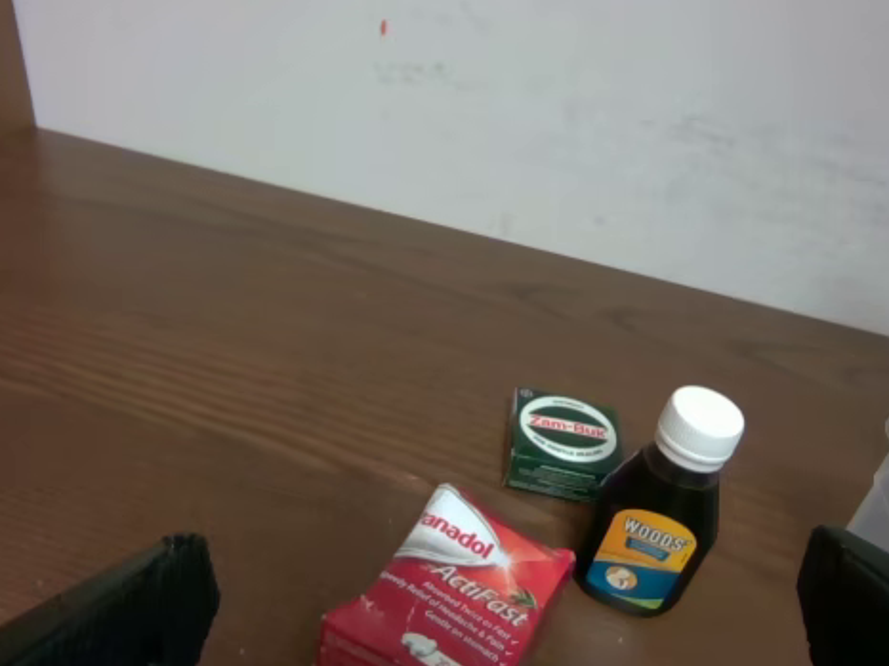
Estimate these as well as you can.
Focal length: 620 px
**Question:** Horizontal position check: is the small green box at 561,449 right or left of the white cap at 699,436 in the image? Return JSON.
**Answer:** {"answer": "left"}

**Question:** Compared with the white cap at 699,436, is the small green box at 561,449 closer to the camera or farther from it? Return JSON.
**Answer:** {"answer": "farther"}

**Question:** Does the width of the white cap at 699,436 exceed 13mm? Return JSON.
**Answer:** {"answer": true}

